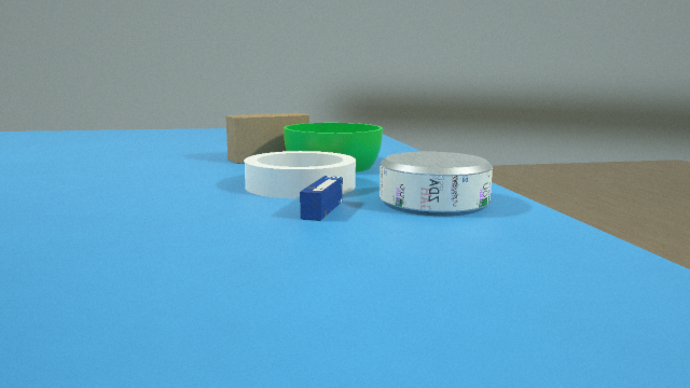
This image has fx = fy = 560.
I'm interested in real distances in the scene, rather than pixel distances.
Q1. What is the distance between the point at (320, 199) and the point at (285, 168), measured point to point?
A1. 7.6 cm

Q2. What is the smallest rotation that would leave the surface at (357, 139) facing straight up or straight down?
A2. 88 deg

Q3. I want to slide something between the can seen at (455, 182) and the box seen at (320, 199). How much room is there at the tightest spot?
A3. 2.9 cm

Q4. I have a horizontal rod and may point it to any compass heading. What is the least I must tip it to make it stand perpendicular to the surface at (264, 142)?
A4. 0 deg

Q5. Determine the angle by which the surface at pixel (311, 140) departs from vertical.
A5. 2 deg

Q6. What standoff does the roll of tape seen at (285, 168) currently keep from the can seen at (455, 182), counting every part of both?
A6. 3.4 cm

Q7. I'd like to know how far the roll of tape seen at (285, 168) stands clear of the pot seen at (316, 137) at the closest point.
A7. 0.5 cm

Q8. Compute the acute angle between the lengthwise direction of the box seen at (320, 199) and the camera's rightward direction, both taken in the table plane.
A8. 75 deg

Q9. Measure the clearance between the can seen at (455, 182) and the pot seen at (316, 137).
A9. 8.7 cm

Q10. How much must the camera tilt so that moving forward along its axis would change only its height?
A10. 77 deg

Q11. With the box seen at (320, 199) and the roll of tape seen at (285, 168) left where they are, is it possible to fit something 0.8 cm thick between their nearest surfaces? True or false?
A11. true

